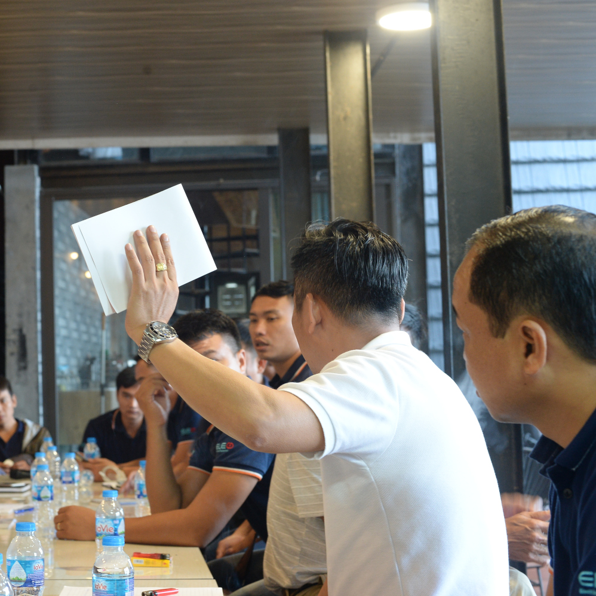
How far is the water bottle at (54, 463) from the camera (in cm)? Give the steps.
Endpoints: (49, 445), (58, 483)
Physical size ≈ 14.1 cm
Size in the image = √((58 − 49)² + (483 − 445)²) = 39 px
Focal length ≈ 1240 px
Distance from the camera = focal length × physical size / size in the image = 1240 × 14.1 / 39 = 448.3 cm
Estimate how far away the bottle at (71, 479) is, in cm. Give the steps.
Endpoints: (69, 452), (69, 504)
Physical size ≈ 17.2 cm
Size in the image = 504 − 452 = 52 px
Distance from the camera = focal length × physical size / size in the image = 1240 × 17.2 / 52 = 410.2 cm
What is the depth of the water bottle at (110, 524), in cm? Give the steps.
Endpoints: (116, 490), (97, 552)
Physical size ≈ 13.4 cm
Size in the image = √((116 − 97)² + (552 − 490)²) = 65 px
Distance from the camera = focal length × physical size / size in the image = 1240 × 13.4 / 65 = 255.6 cm
